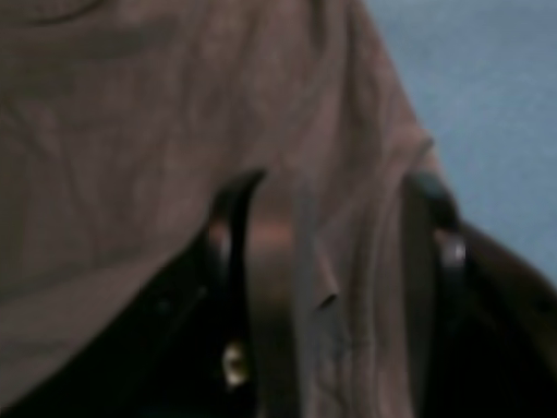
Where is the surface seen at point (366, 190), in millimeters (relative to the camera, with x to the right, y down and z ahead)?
(32, -6, 213)

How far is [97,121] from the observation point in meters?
0.253

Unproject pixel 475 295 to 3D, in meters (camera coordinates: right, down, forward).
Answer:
(0.028, 0.012, 0.082)

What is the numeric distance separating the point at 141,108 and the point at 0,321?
100 millimetres

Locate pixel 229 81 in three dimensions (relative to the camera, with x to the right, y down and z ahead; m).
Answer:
(-0.018, -0.049, 0.240)

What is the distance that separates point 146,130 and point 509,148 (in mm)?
139

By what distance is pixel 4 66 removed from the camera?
27.2cm

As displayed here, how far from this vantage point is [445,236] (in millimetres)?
86

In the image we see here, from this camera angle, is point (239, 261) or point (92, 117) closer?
point (239, 261)

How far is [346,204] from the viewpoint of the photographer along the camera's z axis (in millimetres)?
215

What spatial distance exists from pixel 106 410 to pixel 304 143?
17.0 centimetres

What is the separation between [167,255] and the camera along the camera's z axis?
9.10 inches

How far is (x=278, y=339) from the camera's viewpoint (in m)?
0.087

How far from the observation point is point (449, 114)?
214 millimetres

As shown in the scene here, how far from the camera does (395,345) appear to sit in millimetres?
198

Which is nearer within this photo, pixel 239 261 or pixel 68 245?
pixel 239 261

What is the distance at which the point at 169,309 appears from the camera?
0.082m

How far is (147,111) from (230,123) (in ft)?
0.117

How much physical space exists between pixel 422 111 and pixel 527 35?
0.155 feet

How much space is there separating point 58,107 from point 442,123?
156mm

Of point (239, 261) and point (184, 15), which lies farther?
point (184, 15)
